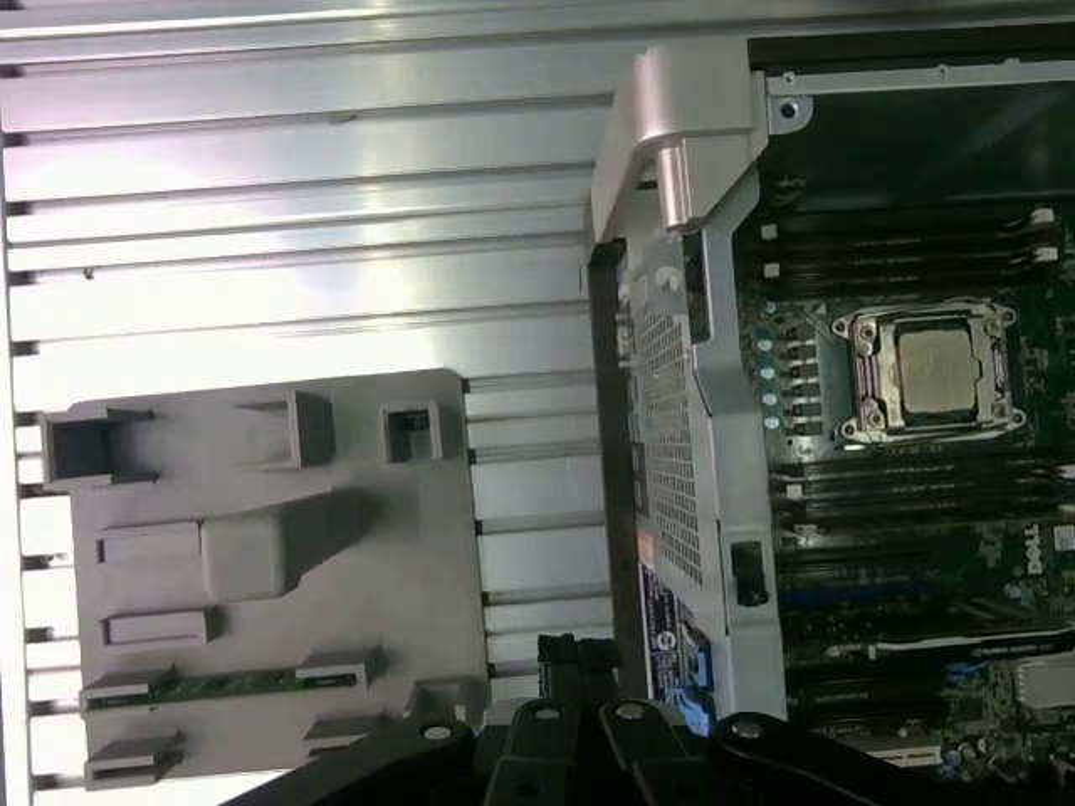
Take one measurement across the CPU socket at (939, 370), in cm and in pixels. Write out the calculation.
Real size ≈ 8.5 cm
Edge pixels: (853, 377), (1007, 366)
Size in pixels = √((1007 − 853)² + (377 − 366)²) = 154 px
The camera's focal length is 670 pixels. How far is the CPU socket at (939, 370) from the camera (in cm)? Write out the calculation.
Distance from the camera = focal length × real size ÷ size in pixels = 670 × 8.5 ÷ 154 = 37.0 cm
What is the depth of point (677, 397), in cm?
24.3
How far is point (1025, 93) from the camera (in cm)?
22.4
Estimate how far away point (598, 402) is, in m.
0.36
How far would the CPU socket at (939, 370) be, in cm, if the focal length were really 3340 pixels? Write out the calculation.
Distance from the camera = focal length × real size ÷ size in pixels = 3340 × 8.5 ÷ 154 = 184.4 cm
